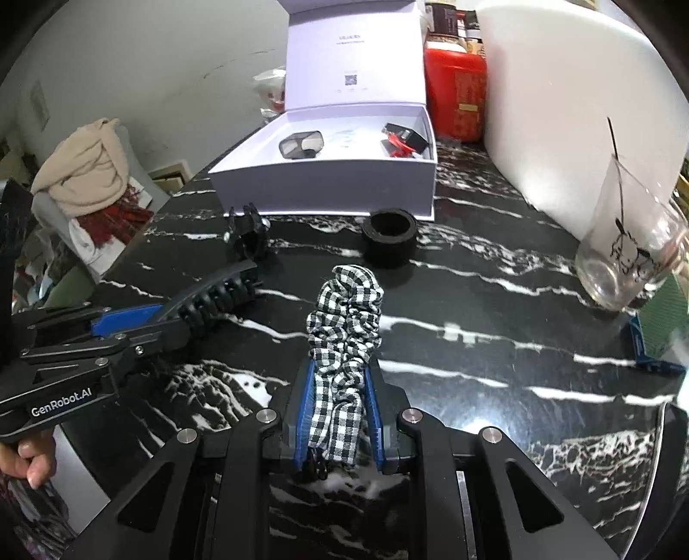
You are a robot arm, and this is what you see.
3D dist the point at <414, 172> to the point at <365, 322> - 0.142 metres.
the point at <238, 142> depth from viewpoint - 0.476 metres.
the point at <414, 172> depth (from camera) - 0.192 metres.
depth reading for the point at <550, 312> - 0.152 metres.
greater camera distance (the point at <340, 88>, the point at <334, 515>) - The point at <340, 88>.
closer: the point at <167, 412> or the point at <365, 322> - The point at <365, 322>.
